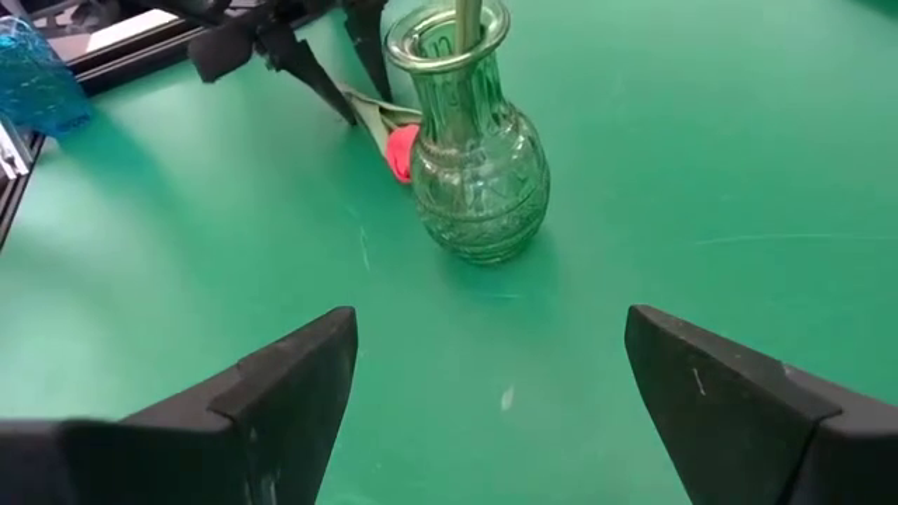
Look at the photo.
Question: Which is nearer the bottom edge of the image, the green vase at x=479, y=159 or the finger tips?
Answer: the finger tips

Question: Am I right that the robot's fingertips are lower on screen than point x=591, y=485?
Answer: no

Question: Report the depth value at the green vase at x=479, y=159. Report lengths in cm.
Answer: approximately 20.7cm

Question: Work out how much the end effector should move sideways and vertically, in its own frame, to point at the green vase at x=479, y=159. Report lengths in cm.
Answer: 0.4cm to the right, 2.1cm up

